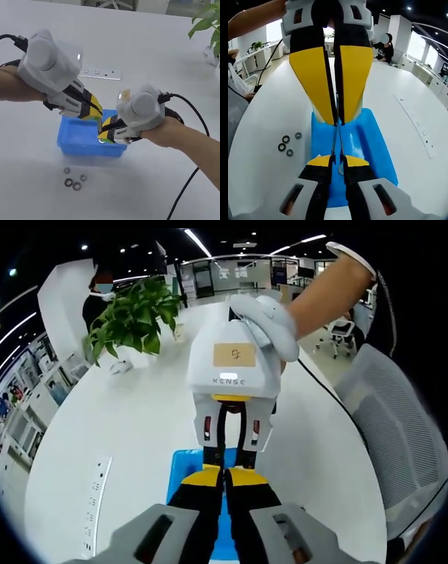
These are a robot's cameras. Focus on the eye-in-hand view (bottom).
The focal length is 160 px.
Prompt: Give me the range from the camera to the container at column 194, row 467. I need it in millimetres.
Response: 256 mm

Prompt: Give me the range from the camera to the spot at column 204, row 481. I need it in millimetres.
Response: 84 mm

Prompt: Give me the range from the camera to the spot at column 248, row 475. I need it in millimetres.
Response: 95 mm

Prompt: Give me the range from the camera to the spot at column 175, row 378. I need it in millimetres.
Response: 478 mm

Prompt: Give me the range from the camera to the spot at column 296, row 357. I need it in millimetres.
Response: 95 mm

Prompt: Give me the range from the camera to the spot at column 201, row 354. I need it in millimetres.
Response: 97 mm

Prompt: Of the spot at column 103, row 351 and the spot at column 183, row 520, which is a longer way from the camera?
Response: the spot at column 103, row 351

